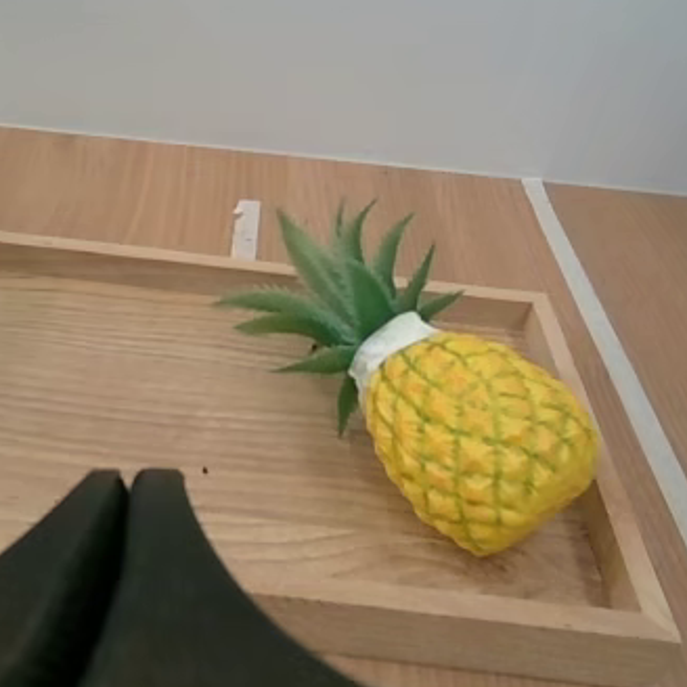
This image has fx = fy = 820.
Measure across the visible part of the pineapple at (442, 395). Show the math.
Actual size ≈ 12.8 cm
Endpoints: (281, 227), (553, 512)
Apparent size = √((553 − 281)² + (512 − 227)²) = 394 px
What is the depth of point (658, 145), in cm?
46.2
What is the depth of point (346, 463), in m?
0.279
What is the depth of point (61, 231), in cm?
39.9
